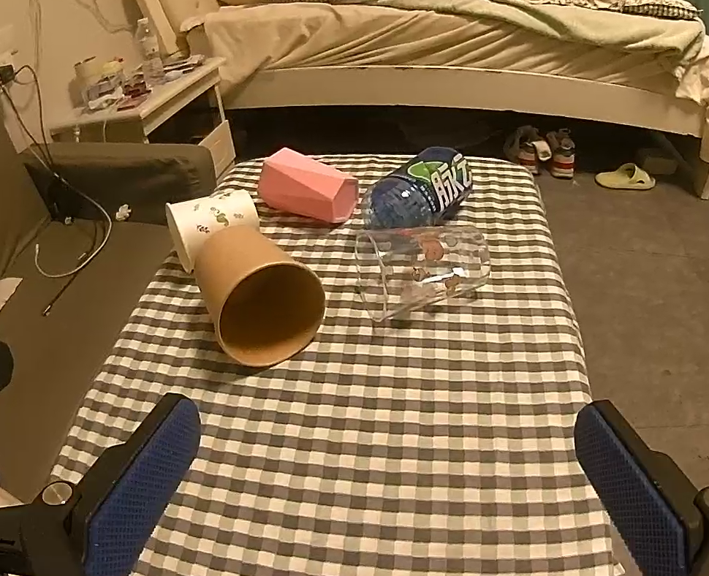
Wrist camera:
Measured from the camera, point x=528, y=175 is 0.527 m away.
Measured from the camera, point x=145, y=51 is 1.075 m away.
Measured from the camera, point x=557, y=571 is 0.209 m away.
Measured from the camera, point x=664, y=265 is 1.106 m away.
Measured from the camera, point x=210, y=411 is 0.322 m away.
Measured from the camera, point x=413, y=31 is 1.254 m away.
